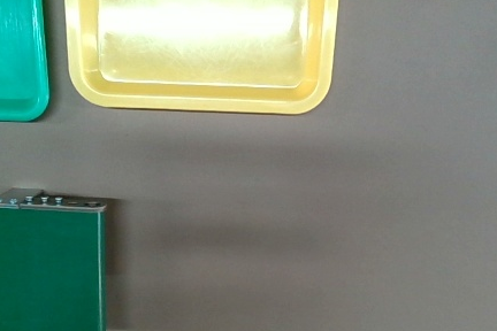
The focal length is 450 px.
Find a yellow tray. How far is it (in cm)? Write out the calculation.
Location: (197, 20)
Endpoints: (67, 21), (335, 21)
Apparent size = 335 − 67 = 268 px
Actual size ≈ 26.4 cm
Distance = focal length × actual size ÷ apparent size = 450 × 26.4 ÷ 268 = 44.3 cm
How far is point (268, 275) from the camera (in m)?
0.541
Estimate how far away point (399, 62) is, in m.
0.478
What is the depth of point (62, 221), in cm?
44.3
